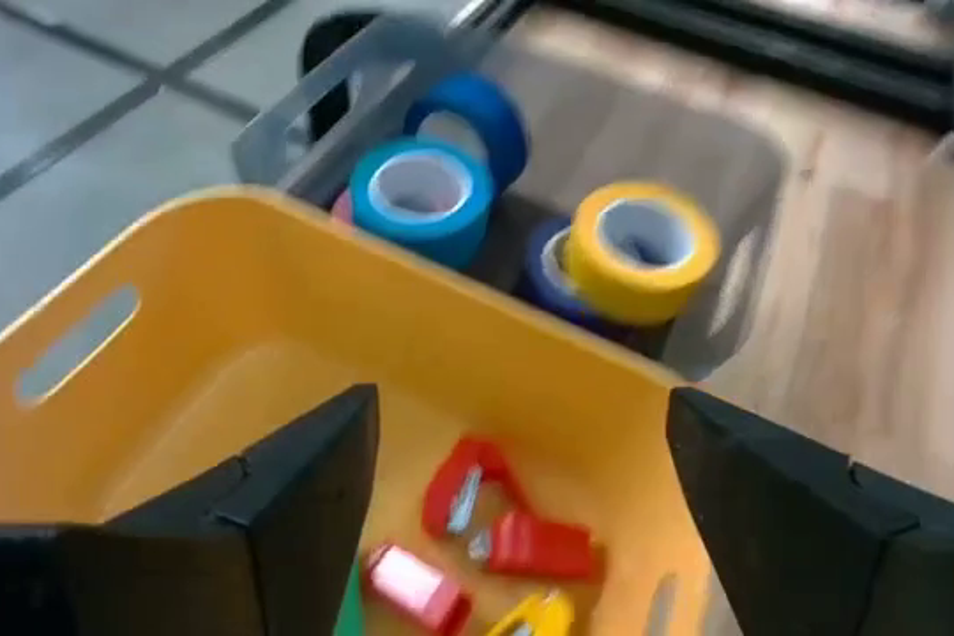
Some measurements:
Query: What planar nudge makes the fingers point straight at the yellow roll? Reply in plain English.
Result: Relative to where the gripper currently aims, the yellow roll lies 6.5 centimeters right and 0.0 centimeters up.
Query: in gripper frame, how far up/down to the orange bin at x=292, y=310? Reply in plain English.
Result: In the gripper's frame, the vertical correction needed to align with the orange bin at x=292, y=310 is 2.1 centimeters down.
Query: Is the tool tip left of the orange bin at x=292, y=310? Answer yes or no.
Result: No
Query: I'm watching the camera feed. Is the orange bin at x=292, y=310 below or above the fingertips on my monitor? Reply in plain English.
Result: In the image, the orange bin at x=292, y=310 is above the fingertips.
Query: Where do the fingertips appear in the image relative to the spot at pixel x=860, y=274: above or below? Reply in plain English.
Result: The fingertips appear below the spot at pixel x=860, y=274 in the image.
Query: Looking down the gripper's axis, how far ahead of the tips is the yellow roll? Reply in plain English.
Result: The forward offset of the yellow roll from the gripper's fingertips along the gripper's axis is 16.0 centimeters.
